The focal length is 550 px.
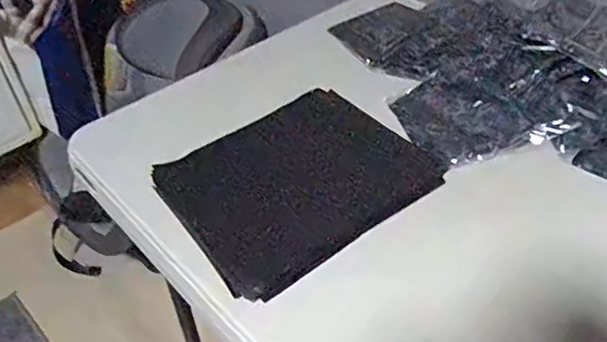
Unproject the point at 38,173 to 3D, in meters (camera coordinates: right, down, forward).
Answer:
(-0.768, 0.008, 1.590)

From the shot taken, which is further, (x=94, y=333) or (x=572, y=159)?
(x=94, y=333)

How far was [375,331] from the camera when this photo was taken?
652mm

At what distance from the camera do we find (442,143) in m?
0.640

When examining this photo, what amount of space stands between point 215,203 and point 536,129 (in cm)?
37.0

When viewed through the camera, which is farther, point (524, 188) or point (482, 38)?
point (482, 38)

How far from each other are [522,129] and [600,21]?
0.169 m

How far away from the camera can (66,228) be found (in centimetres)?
136.3

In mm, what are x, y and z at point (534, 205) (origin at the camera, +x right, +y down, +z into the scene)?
(258, 38, 613)

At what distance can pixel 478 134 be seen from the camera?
63.2 centimetres

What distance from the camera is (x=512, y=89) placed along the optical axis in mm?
638

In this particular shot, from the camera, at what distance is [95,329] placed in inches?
58.87

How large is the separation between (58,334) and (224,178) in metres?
1.106

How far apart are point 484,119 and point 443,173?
0.274 ft

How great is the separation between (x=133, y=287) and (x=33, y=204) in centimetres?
40.1

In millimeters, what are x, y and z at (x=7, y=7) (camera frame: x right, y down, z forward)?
(-656, -363, 1213)

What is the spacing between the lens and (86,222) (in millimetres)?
1345

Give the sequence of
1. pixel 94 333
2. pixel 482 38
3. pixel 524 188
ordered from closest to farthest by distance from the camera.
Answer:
1. pixel 524 188
2. pixel 482 38
3. pixel 94 333

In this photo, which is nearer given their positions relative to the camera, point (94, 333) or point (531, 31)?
point (531, 31)

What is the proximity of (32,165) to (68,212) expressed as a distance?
322 millimetres

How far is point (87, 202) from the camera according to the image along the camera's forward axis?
1338 mm

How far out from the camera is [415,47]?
752 millimetres

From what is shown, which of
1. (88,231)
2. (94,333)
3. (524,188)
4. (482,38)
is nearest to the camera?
(524,188)
